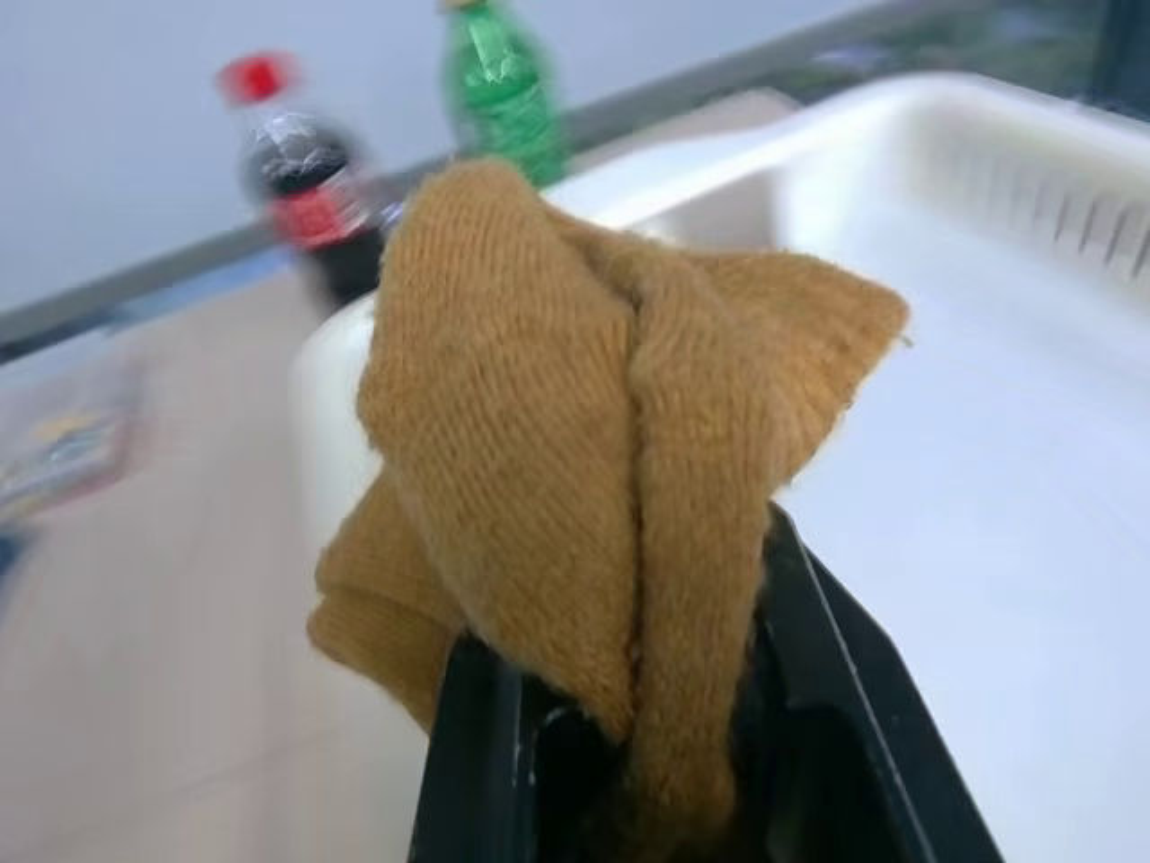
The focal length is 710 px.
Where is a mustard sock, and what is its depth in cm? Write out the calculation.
Location: (592, 450)
Edge pixels: (367, 434), (763, 576)
Span in pixels = √((763 − 367)² + (576 − 434)²) = 421 px
Physical span ≈ 3.7 cm
Distance = focal length × physical span ÷ span in pixels = 710 × 3.7 ÷ 421 = 6.2 cm
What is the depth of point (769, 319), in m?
0.083
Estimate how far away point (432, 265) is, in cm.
7.1
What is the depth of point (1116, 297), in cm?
20.5
